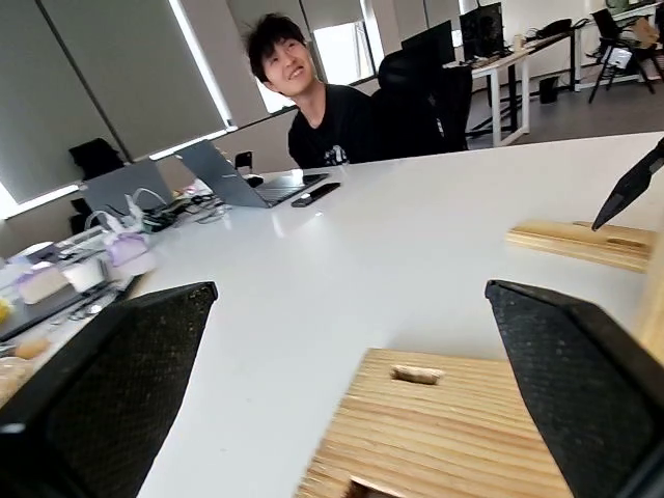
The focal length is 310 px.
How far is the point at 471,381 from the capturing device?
21.9 cm

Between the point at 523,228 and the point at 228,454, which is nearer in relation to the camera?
the point at 228,454

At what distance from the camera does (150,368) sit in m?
0.07

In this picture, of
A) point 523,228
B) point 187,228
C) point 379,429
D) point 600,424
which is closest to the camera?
point 600,424

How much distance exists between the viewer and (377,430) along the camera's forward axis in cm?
20.9

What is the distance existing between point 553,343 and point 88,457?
0.09 metres

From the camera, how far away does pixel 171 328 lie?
75 mm

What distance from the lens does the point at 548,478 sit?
0.522 feet

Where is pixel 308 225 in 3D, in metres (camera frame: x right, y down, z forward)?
(-0.068, -0.091, 0.659)

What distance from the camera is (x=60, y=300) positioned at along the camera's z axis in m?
0.69

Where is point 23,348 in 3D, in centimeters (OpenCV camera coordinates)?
(-53.8, 13.4, 52.6)

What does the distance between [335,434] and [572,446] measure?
0.18 meters

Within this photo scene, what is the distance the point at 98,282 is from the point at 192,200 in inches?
23.43

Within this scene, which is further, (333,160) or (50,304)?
(333,160)

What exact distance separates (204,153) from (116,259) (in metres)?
0.37

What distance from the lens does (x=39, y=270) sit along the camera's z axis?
740 millimetres

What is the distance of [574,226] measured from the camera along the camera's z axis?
35.3 centimetres
